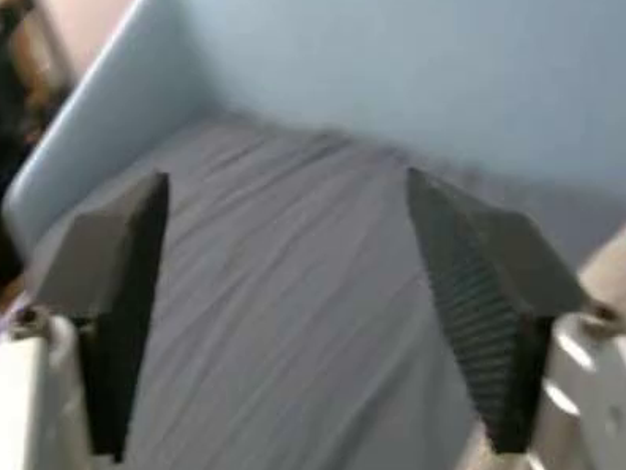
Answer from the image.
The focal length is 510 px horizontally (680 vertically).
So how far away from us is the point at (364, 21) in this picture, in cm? Depth: 85.3 cm.
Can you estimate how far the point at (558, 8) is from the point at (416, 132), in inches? Straight line: 11.3 in.
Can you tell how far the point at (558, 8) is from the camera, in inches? I'd estimate 23.9 in.
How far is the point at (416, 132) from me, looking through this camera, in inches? Around 34.0 in.
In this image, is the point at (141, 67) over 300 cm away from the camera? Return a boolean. False
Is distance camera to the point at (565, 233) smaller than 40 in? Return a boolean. True
